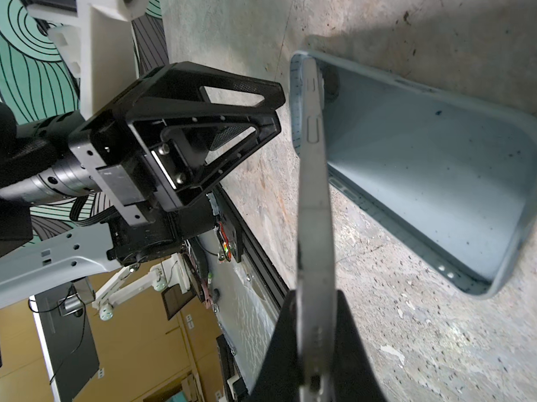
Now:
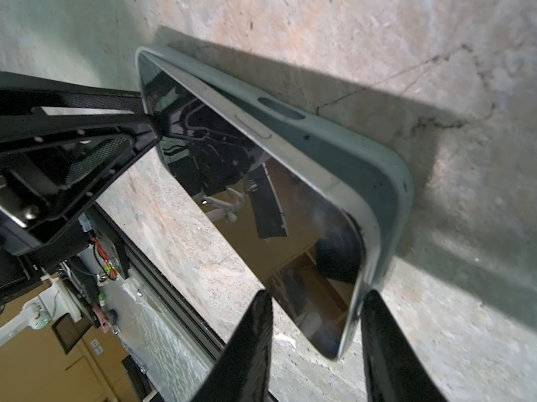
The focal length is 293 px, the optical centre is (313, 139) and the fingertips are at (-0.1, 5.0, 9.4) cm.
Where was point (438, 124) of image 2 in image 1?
out of view
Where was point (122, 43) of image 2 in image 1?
[282, 63]
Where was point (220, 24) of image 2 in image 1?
[382, 50]
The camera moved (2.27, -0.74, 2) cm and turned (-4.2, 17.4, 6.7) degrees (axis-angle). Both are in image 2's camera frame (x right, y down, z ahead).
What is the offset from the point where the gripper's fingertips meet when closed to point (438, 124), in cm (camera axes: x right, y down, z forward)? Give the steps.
Match in image 1: out of view, so can't triangulate
Depth by eye ~ 8.1 cm
Right of the camera = (x - centre x) * depth / focal length = (438 - 313) * 8.1 / 293 = 3.5 cm
Down from the camera = (y - centre y) * depth / focal length = (124 - 139) * 8.1 / 293 = -0.4 cm
From the fingertips = (right, down, depth) - fingertips = (3.5, -0.4, 8.1) - (-0.1, 5.0, 9.4) = (3.6, -5.4, -1.3) cm
Is that point where the fingertips would close? no
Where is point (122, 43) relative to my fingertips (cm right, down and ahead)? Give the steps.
Match in image 1: (282, 63)
Lens distortion: small
With the camera's turn undone = (282, 63) rotated by (4.2, -17.4, -6.7) degrees = (173, 42)
Parallax in x = 173 - 122 = 51 px
Pixels from centre = 173 - 313 = -140 px
Depth = (focal length * move right - pixels from centre * move ahead) / parallax = (293 * 2.27 - (-140) * 2) / 51 = (665.11 - (-280)) / 51 = 945.11 / 51 = 18.5 cm
Right of the camera ~ -12.2 cm
Down from the camera ~ -5.8 cm
From the fingertips = (right, down, depth) - fingertips = (-12.2, -5.8, 18.5) - (-0.1, 5.0, 9.4) = (-12.1, -10.8, 9.1) cm
Is that point where the fingertips would close? no
